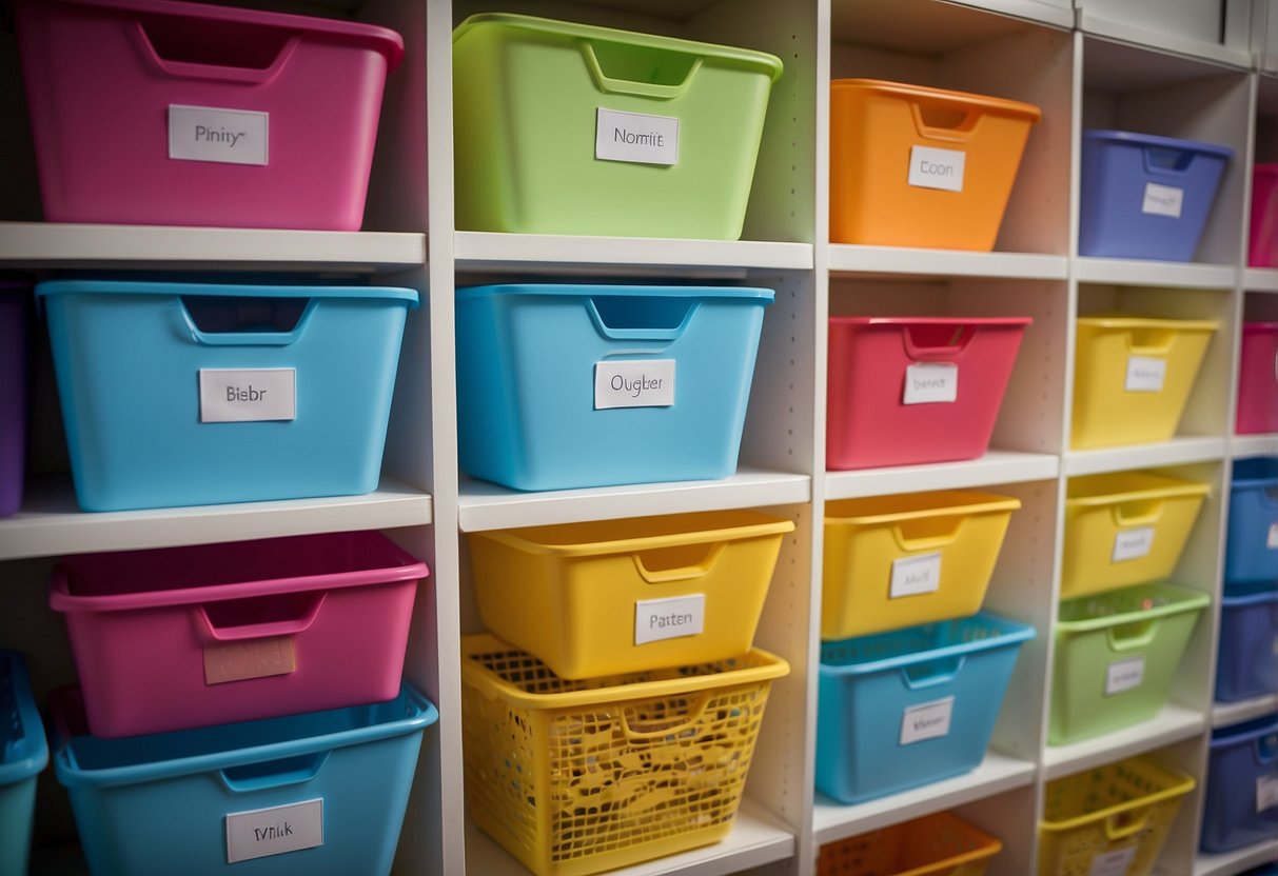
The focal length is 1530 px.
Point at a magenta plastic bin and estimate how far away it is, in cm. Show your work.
Pixel: (235, 629)
Edge pixels: (72, 646), (412, 611)
Apparent size = √((412 - 72)² + (646 - 611)²) = 342 px
Physical size ≈ 28.6 cm
Distance from the camera = focal length · physical size / apparent size = 1530 · 28.6 / 342 = 127.9 cm
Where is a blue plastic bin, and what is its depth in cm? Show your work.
Pixel: (194, 378)
Edge pixels: (59, 391), (391, 385)
Apparent size = √((391 - 59)² + (391 - 385)²) = 332 px
Physical size ≈ 26.9 cm
Distance from the camera = focal length · physical size / apparent size = 1530 · 26.9 / 332 = 124.0 cm
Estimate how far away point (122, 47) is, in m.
1.183
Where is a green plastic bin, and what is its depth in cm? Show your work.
Pixel: (604, 131)
Edge pixels: (455, 115), (757, 143)
Apparent size = √((757 - 455)² + (143 - 115)²) = 303 px
Physical size ≈ 27.0 cm
Distance from the camera = focal length · physical size / apparent size = 1530 · 27.0 / 303 = 136.3 cm
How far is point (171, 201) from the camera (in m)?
1.216
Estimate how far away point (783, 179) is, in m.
1.513
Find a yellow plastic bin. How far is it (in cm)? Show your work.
Pixel: (628, 588)
Edge pixels: (479, 600), (771, 577)
Apparent size = √((771 - 479)² + (600 - 577)²) = 293 px
Physical size ≈ 27.4 cm
Distance from the camera = focal length · physical size / apparent size = 1530 · 27.4 / 293 = 143.1 cm
